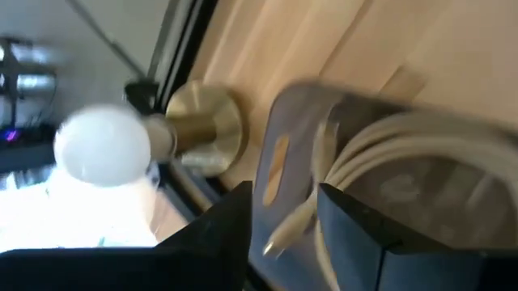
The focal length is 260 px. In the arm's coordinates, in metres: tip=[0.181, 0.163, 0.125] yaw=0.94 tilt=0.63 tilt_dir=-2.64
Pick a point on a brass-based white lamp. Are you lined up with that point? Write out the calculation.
Brass-based white lamp: pixel (203, 130)
Where the gripper would land if lowered straight down: (361, 156)
Offset right in the image ≈ -0.146 m
Offset up in the image ≈ 0.021 m
Image right, in the arm's axes = (cos(yaw), sin(yaw)) = (cos(0.94), sin(0.94)) = (0.590, 0.808)
Image up, in the arm's axes = (-sin(yaw), cos(yaw)) = (-0.808, 0.590)
Move = offset right · image right + offset up · image up = -0.146 · (0.590, 0.808) + 0.021 · (-0.808, 0.590) = (-0.103, -0.106) m
Goal = tip + move = (0.181, 0.163) + (-0.103, -0.106) = (0.078, 0.057) m
Distance to move = √((-0.103)² + (-0.106)²) = 0.148 m
Lined up (within 0.02 m)? 0.148 ≥ 0.02, so no
